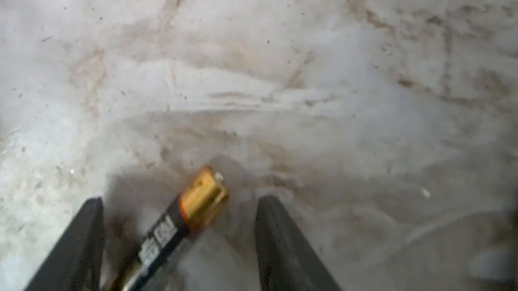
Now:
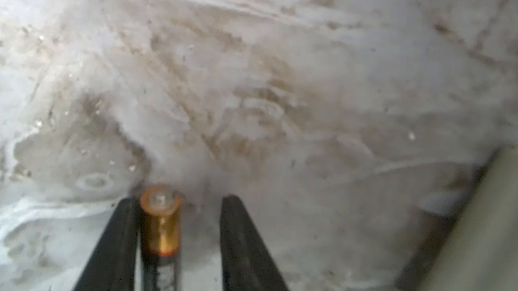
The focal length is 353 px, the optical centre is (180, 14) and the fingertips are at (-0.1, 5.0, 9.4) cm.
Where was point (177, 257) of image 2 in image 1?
out of view
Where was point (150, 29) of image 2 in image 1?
[158, 143]
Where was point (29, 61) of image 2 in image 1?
[64, 195]
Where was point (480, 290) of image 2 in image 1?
out of view
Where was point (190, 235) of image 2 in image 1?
out of view
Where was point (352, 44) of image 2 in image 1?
[332, 115]
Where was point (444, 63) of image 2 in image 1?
[422, 113]
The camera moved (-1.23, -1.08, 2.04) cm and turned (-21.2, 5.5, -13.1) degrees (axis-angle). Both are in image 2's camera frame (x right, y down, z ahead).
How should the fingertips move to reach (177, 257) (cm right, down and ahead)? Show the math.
Match in image 1: out of view, so can't triangulate
Depth by eye ~ 8.9 cm
Right of the camera ~ -0.1 cm
Down from the camera ~ 5.7 cm
Offset = (right, down, depth) - fingertips = (-0.1, 5.7, 8.9) - (-0.1, 5.0, 9.4) = (0.0, 0.7, -0.5) cm
Would the fingertips close on that exact spot? yes
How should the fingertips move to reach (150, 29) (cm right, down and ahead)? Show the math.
Match in image 1: (158, 143)
Lens distortion: small
With the camera's turn undone = (158, 143) rotated by (21.2, -5.5, 13.1) degrees = (113, -3)
Disparity in x = 113 - 150 = -37 px
Pixels from centre = 113 - 180 = -67 px
Depth = (focal length * move right - pixels from centre * move ahead) / disparity = (353 * (-1.23) - (-67) * 2.04) / (-37) = (-434.19 - (-136.68)) / (-37) = -297.51 / (-37) = 8.0 cm
Right of the camera = (x - centre x) * depth / focal length = (150 - 180) * 8.0 / 353 = -0.7 cm
Down from the camera = (y - centre y) * depth / focal length = (29 - 14) * 8.0 / 353 = 0.3 cm
Offset = (right, down, depth) - fingertips = (-0.7, 0.3, 8.0) - (-0.1, 5.0, 9.4) = (-0.6, -4.7, -1.4) cm
Would the fingertips close on that exact spot? no
